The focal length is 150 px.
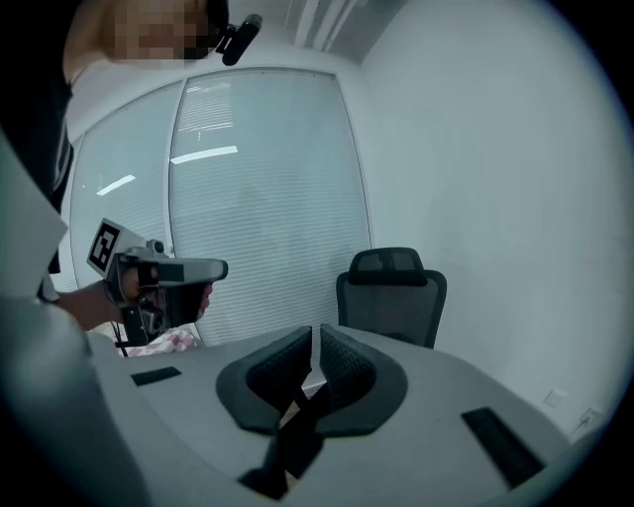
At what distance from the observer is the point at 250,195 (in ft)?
2.337

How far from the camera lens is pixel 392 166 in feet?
2.620

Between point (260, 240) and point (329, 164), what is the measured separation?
0.603 metres

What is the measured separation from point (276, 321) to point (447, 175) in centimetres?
120.7

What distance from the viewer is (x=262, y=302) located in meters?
0.764

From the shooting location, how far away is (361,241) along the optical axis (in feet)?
3.044

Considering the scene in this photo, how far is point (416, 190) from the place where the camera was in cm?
73.1

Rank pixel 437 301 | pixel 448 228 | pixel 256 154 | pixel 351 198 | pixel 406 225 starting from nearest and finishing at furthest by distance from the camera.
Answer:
pixel 437 301 < pixel 448 228 < pixel 256 154 < pixel 406 225 < pixel 351 198

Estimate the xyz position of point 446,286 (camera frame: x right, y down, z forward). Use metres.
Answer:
(0.565, 0.160, 0.521)

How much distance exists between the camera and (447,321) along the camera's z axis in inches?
24.98

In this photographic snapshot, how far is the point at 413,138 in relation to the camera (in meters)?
0.673

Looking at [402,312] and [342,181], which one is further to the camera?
[342,181]

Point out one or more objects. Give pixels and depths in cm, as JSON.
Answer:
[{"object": "backrest", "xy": [392, 293], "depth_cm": 64.5}]

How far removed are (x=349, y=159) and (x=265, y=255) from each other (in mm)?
789

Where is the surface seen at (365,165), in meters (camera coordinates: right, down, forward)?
(0.329, -0.571, 0.908)

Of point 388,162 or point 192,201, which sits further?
point 388,162

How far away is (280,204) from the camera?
764 mm

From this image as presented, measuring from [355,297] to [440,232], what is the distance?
0.581m
